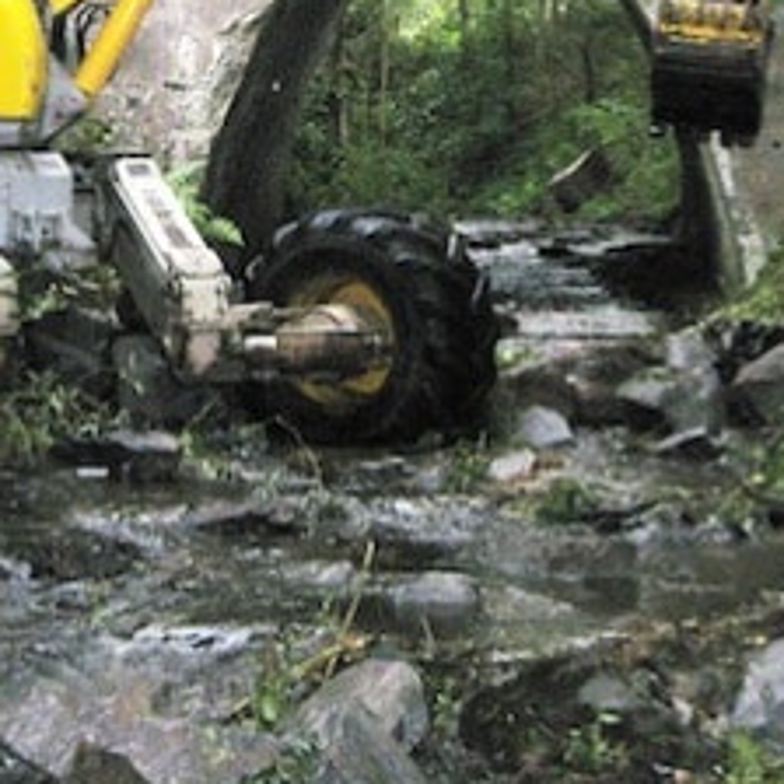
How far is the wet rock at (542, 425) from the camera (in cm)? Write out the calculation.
Opposite edges: (510, 432), (574, 431)
Real span ~ 27.1 cm
Span in pixels = sqrt((574 - 510)**2 + (432 - 431)**2) = 64 px
Focal length ~ 2110 px
Distance = focal length * real span / span in pixels = 2110 * 27.1 / 64 = 893.5 cm
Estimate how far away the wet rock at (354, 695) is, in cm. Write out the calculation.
Opposite edges: (294, 716), (429, 722)
Real span ~ 31.4 cm
Span in pixels = sqrt((429 - 294)**2 + (722 - 716)**2) = 135 px
Distance = focal length * real span / span in pixels = 2110 * 31.4 / 135 = 490.8 cm
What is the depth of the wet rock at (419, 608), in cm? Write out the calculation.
Opposite edges: (357, 605), (481, 605)
Real span ~ 36.4 cm
Span in pixels = 481 - 357 = 124 px
Distance = focal length * real span / span in pixels = 2110 * 36.4 / 124 = 619.4 cm
